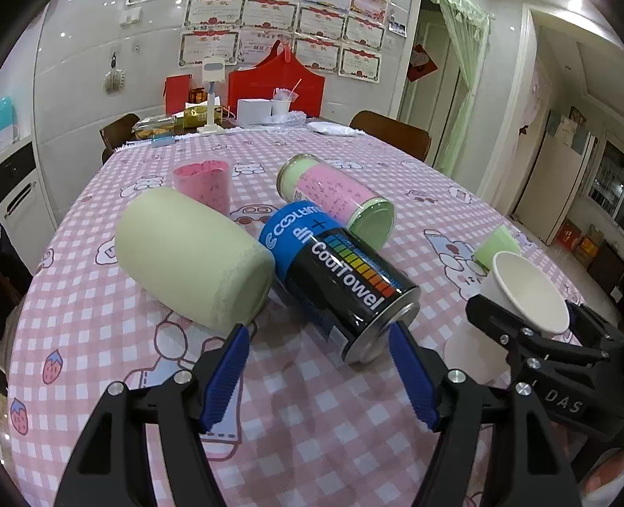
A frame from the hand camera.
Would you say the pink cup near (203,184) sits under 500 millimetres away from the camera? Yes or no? Yes.
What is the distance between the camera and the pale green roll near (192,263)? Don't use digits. One hundred twenty-seven millimetres.
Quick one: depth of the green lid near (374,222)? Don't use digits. Two hundred nineteen millimetres.
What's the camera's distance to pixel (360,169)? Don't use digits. Four hundred eighty-one millimetres.
